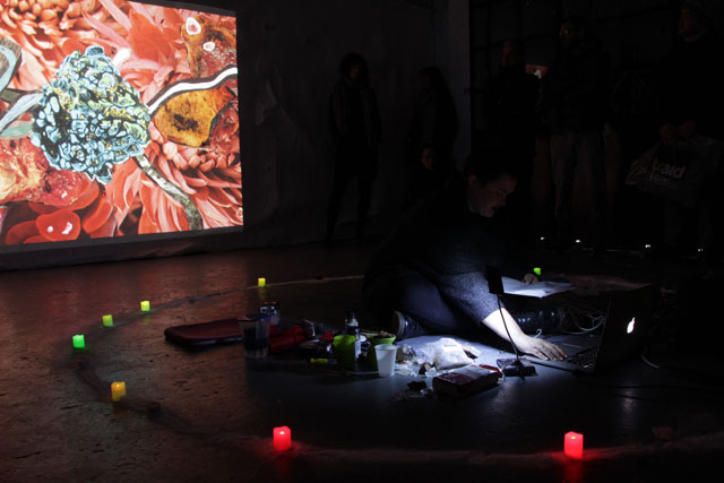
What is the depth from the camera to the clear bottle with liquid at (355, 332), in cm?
260.2
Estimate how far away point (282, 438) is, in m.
1.652
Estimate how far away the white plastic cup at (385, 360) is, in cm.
227.5
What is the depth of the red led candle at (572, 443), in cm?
157.7
